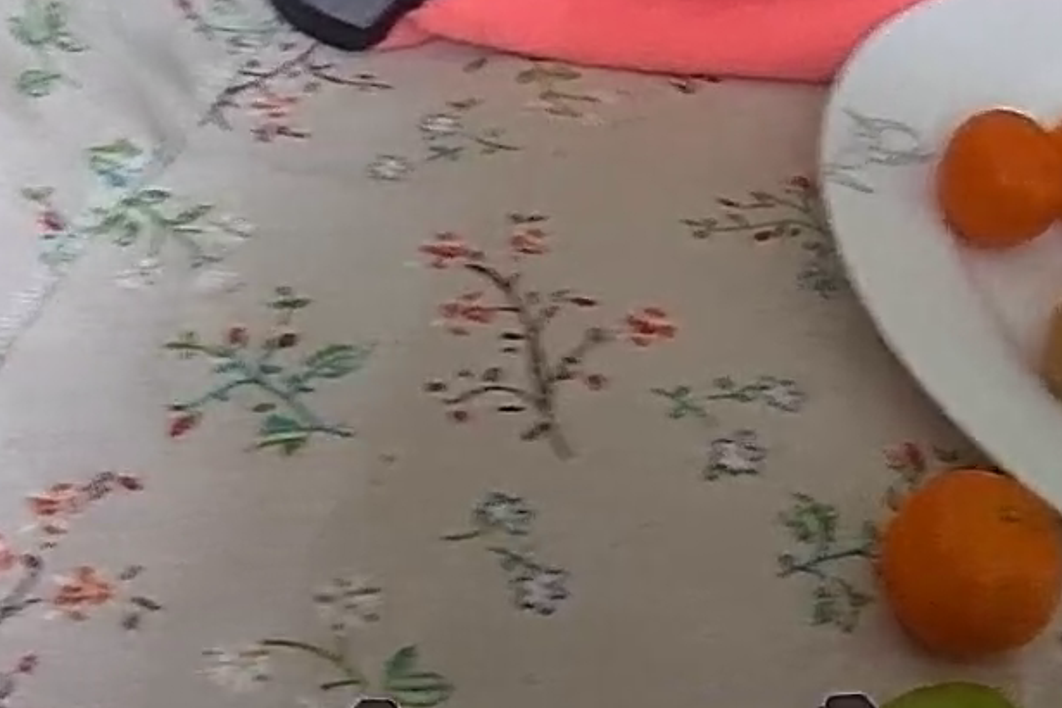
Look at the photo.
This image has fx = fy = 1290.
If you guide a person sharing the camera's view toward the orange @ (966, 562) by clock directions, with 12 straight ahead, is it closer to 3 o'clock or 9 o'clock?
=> 3 o'clock
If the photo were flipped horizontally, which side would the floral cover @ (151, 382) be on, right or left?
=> right
